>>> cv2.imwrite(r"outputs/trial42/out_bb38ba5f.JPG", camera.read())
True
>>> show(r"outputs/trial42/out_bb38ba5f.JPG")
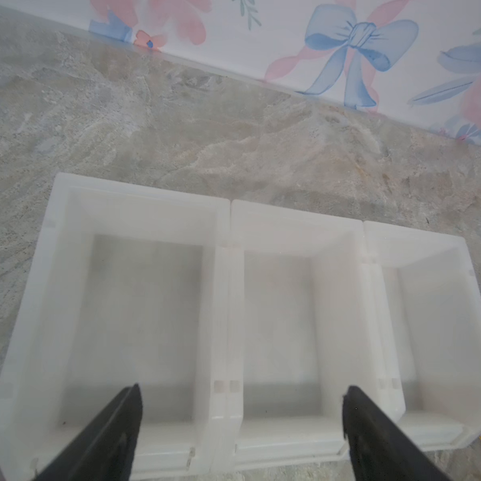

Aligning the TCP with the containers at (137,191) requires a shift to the left.
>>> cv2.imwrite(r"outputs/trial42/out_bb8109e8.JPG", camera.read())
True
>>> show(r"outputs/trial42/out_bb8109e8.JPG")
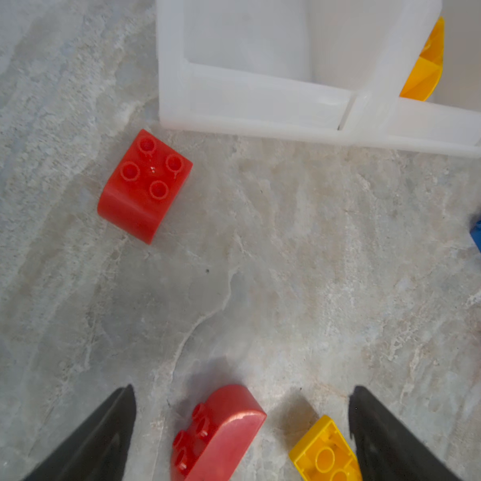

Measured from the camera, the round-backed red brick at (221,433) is 0.13 meters away.
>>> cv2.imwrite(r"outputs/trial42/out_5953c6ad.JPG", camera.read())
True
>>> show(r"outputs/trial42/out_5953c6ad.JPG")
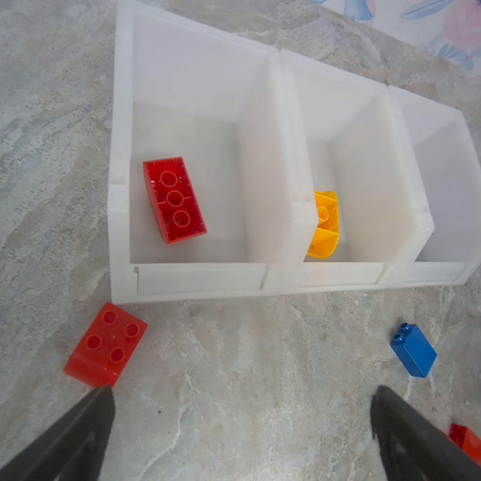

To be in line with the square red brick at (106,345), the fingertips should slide 0.08 meters to the left.
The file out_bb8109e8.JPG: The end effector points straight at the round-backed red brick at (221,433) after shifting 0.01 meters to the left and 0.05 meters down.
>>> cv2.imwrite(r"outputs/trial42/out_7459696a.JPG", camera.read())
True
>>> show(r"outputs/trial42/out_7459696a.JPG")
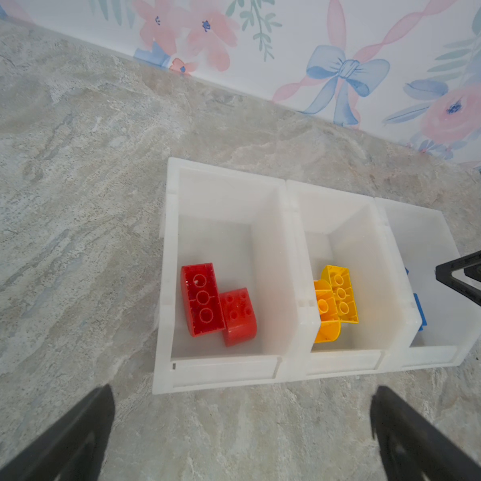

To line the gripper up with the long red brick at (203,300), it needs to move 0.04 meters to the left.
